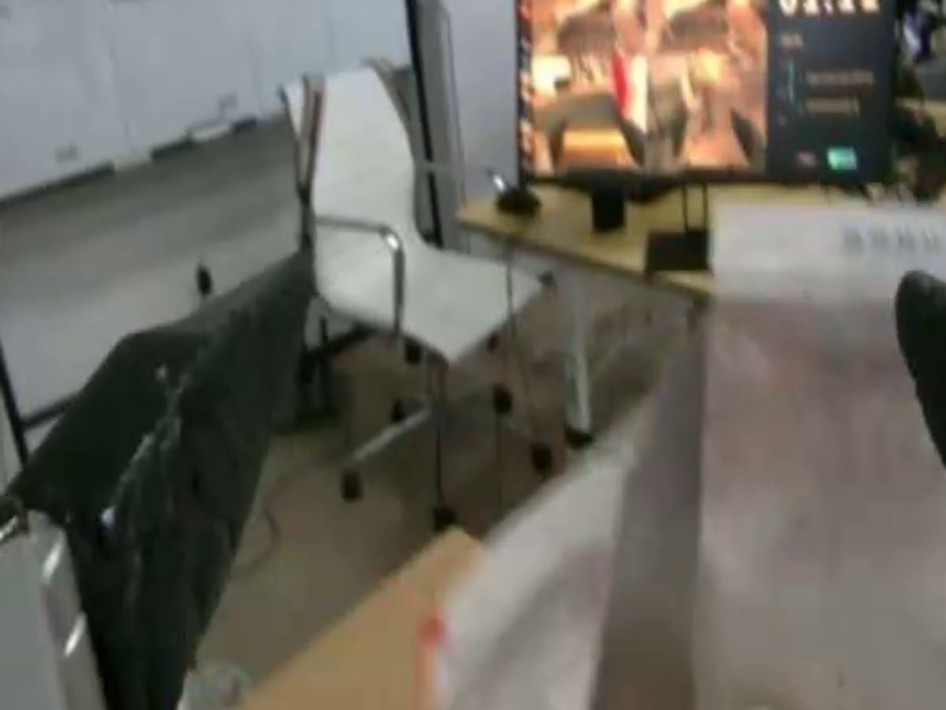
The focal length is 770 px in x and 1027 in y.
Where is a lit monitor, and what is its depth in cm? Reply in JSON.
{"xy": [701, 30], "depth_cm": 129.6}
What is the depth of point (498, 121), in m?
3.54
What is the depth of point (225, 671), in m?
1.82
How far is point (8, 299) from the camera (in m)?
2.42
